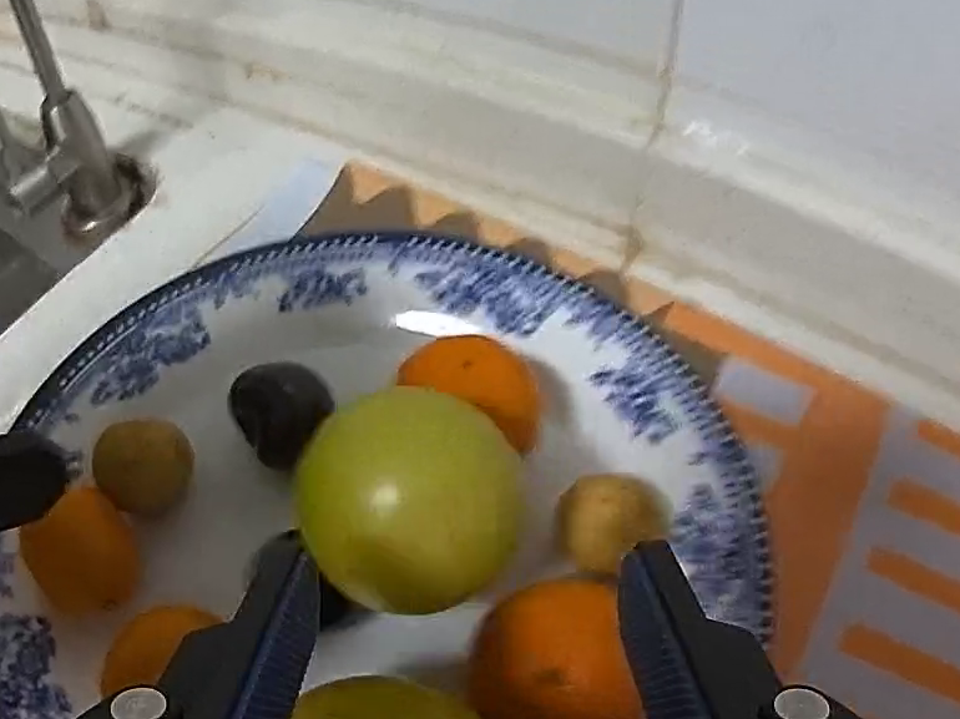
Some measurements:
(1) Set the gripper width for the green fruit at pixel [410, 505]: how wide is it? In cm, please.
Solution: ~4.7 cm
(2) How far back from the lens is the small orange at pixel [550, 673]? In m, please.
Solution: ~0.144 m
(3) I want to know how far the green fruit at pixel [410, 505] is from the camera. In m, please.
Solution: ~0.149 m
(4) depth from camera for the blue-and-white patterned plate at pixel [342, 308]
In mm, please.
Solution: ~243 mm
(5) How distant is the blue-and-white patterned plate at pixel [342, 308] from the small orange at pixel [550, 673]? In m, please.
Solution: ~0.138 m
